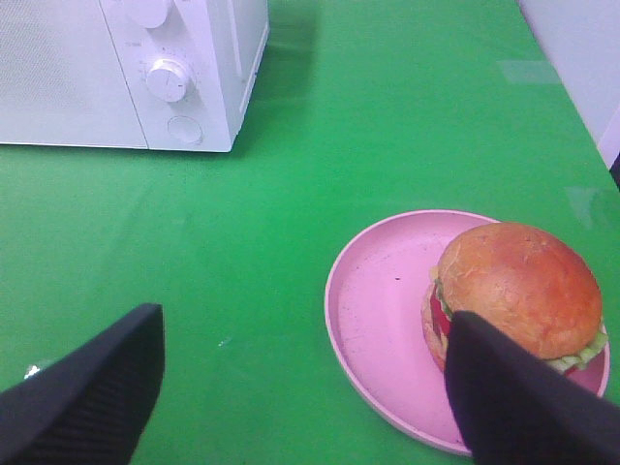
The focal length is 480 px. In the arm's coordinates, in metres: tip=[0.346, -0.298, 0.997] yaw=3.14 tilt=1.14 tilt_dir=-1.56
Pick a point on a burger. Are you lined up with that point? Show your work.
Burger: pixel (518, 291)
Where the gripper would land if it went straight down: below the image
Error right in the image ≈ 0.127 m
Error up in the image ≈ 0.111 m
Image right, in the arm's axes = (cos(yaw), sin(yaw)) = (cos(3.14), sin(3.14)) = (-1.000, 0.002)
Image up, in the arm's axes = (-sin(yaw), cos(yaw)) = (-0.002, -1.000)
Move = error right × image right + error up × image up = 0.127 × (-1.000, 0.002) + 0.111 × (-0.002, -1.000) = (-0.127, -0.111) m
Goal = tip + move = (0.346, -0.298) + (-0.127, -0.111) = (0.219, -0.409) m
Distance to move = √((-0.127)² + (-0.111)²) = 0.169 m
Lined up (within 0.02 m)? 0.169 ≥ 0.02, so no
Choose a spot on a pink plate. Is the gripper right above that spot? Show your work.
Pink plate: pixel (373, 310)
Where the gripper would land if it went straight down: below the image
Error right in the image ≈ 0.052 m
Error up in the image ≈ 0.159 m
Image right, in the arm's axes = (cos(yaw), sin(yaw)) = (cos(3.14), sin(3.14)) = (-1.000, 0.002)
Image up, in the arm's axes = (-sin(yaw), cos(yaw)) = (-0.002, -1.000)
Move = error right × image right + error up × image up = 0.052 × (-1.000, 0.002) + 0.159 × (-0.002, -1.000) = (-0.052, -0.159) m
Goal = tip + move = (0.346, -0.298) + (-0.052, -0.159) = (0.294, -0.457) m
Distance to move = √((-0.052)² + (-0.159)²) = 0.167 m
Lined up (within 0.02 m)? 0.167 ≥ 0.02, so no
